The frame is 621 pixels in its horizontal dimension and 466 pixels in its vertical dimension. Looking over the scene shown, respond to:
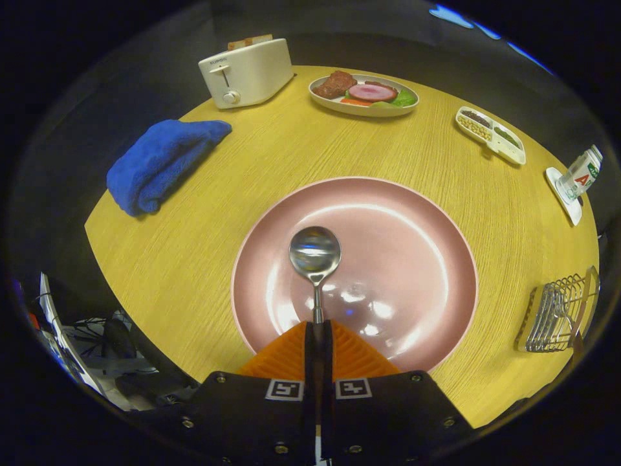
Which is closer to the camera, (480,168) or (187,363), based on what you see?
(187,363)

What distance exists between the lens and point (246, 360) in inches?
5.86

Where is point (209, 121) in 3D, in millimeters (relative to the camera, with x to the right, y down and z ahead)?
(-165, -207, 269)

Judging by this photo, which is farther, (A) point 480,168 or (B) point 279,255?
(A) point 480,168

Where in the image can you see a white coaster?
(572, 208)

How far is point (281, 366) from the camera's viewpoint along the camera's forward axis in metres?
0.082

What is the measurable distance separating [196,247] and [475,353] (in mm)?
312

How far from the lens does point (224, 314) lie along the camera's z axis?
170mm

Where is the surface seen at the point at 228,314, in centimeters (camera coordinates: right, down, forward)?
(-7.5, 8.3, 16.9)

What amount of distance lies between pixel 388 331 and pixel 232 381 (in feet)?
0.421

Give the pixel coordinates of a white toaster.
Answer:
(248,72)

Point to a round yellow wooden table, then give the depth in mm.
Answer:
[211,208], 224 mm

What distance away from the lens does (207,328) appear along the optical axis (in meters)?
0.165

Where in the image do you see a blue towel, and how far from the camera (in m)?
(163, 161), 0.201 m

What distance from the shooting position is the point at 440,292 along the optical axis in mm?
149

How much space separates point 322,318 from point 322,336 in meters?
0.023

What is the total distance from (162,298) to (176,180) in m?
0.168

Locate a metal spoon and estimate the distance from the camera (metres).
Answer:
(315, 254), 0.163 metres

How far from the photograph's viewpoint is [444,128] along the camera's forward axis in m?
0.271

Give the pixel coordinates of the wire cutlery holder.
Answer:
(557, 314)

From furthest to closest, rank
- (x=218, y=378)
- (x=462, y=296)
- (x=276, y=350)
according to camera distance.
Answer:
1. (x=462, y=296)
2. (x=276, y=350)
3. (x=218, y=378)

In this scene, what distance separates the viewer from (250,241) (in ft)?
0.532

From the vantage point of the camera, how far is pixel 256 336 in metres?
0.140
